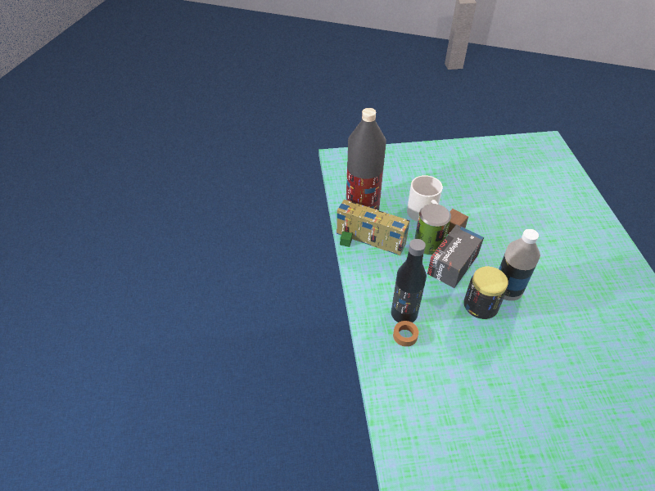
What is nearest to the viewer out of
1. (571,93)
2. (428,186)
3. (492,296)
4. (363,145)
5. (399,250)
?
(492,296)

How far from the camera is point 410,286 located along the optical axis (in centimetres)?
106.4

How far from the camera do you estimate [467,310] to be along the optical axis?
1.178 metres

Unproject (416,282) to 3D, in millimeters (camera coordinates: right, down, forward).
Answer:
(178, 74, 1059)

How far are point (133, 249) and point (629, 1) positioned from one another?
3.097 meters

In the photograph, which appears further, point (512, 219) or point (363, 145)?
point (512, 219)

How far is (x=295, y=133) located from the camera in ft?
9.511

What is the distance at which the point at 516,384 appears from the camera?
3.515ft

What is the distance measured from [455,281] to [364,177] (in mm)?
320

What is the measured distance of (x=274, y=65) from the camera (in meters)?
3.375

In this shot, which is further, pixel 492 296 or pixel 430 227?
pixel 430 227

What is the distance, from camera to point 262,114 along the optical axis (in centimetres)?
302.1

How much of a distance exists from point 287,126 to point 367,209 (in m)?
1.787

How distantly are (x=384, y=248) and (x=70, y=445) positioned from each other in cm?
128.6

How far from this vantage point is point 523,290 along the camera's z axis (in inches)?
46.78

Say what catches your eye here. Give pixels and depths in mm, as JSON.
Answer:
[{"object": "jar", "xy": [485, 292], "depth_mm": 1105}]

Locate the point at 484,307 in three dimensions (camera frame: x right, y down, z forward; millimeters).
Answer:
(336, 133, 1136)

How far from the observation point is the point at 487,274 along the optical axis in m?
1.131
